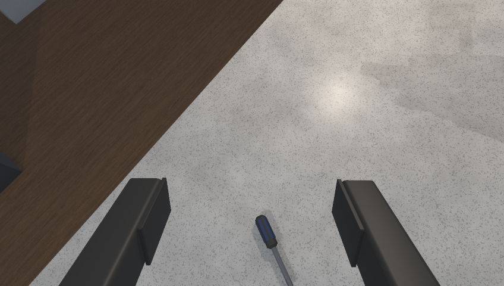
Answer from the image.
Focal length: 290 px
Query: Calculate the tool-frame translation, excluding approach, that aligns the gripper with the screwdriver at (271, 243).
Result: Right by 1.0 in, then down by 8.4 in
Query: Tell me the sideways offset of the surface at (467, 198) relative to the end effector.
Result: Right by 10.9 in
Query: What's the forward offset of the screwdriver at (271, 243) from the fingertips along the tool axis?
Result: About 7.2 in
